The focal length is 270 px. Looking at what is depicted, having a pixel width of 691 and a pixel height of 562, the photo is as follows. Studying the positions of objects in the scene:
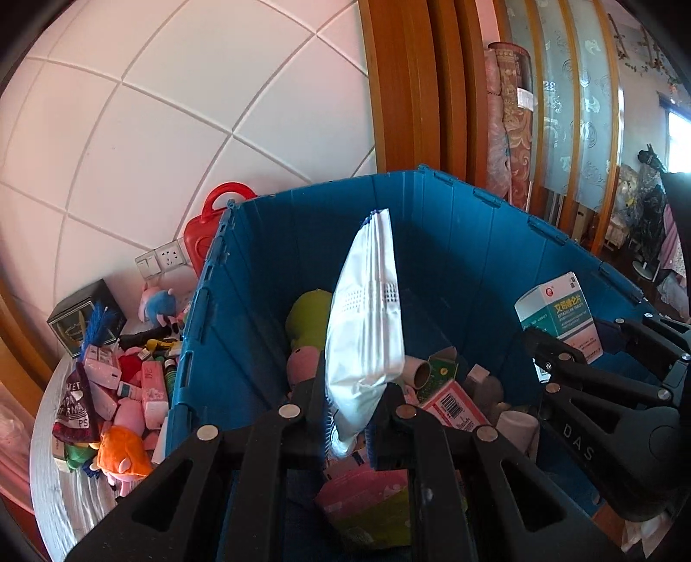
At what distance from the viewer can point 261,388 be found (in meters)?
0.257

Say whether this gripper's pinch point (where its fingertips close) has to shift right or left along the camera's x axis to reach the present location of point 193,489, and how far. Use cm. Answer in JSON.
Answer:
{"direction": "left", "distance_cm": 3.4}

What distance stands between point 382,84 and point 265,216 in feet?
1.789

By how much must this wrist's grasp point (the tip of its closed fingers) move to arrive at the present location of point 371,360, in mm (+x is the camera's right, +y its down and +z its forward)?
(8, -15, -55)

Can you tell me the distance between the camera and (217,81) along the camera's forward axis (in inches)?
19.54

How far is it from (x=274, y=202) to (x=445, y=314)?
0.404m

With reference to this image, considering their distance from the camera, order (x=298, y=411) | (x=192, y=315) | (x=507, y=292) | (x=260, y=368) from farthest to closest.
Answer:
(x=507, y=292) > (x=260, y=368) > (x=192, y=315) > (x=298, y=411)

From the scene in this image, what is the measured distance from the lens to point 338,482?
22.8 cm

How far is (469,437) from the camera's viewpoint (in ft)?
0.215

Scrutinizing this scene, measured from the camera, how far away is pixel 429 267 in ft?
1.773

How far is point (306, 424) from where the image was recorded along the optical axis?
2.89 inches

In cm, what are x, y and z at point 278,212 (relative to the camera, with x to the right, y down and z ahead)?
(-12.6, -15.4, 48.1)

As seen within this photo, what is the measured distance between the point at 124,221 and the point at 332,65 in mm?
789

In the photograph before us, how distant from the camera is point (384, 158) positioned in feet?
2.446

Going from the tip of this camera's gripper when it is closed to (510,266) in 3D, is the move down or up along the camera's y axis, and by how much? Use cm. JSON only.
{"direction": "up", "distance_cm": 7.2}

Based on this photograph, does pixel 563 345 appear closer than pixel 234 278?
Yes

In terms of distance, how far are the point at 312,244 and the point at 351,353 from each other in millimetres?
472

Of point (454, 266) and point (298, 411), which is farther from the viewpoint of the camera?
point (454, 266)

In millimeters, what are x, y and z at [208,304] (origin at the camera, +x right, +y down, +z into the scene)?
(-116, 10, 205)

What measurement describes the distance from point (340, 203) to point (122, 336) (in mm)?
609

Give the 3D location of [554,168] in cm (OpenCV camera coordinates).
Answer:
(108.6, -63.7, 93.2)

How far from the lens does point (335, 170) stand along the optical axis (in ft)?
2.658

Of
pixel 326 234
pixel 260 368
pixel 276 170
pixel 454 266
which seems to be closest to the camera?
pixel 260 368

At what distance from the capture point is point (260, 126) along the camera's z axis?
0.632 metres

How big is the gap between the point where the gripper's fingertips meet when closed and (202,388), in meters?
0.095

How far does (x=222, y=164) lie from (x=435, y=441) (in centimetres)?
80.4

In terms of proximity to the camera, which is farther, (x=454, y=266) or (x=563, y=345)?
(x=454, y=266)
